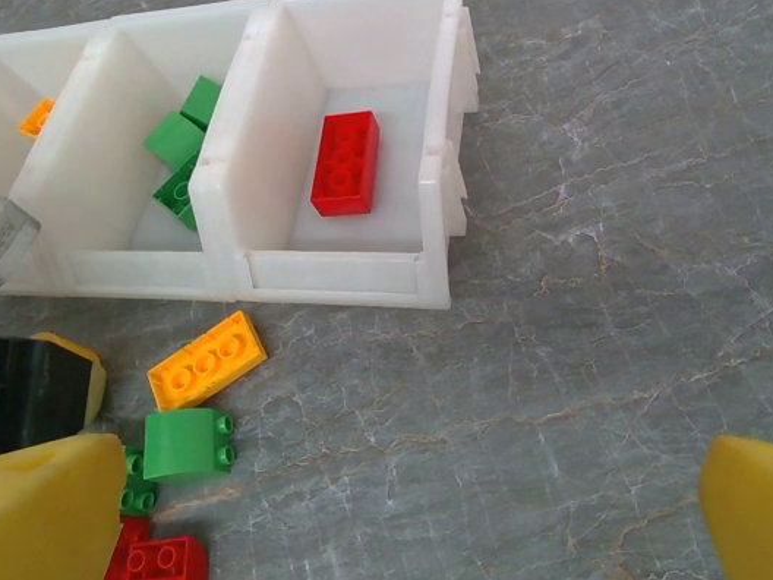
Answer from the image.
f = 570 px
[INFO] the green brick near (189, 443) side-to-side offset: 11 cm to the left
[INFO] the flat orange plate near (205, 361) sideways correction: 12 cm to the left
[INFO] the flat orange plate near (205, 361) depth value: 32 cm
[INFO] fingertip distance (the single red brick near (344, 164)): 27 cm
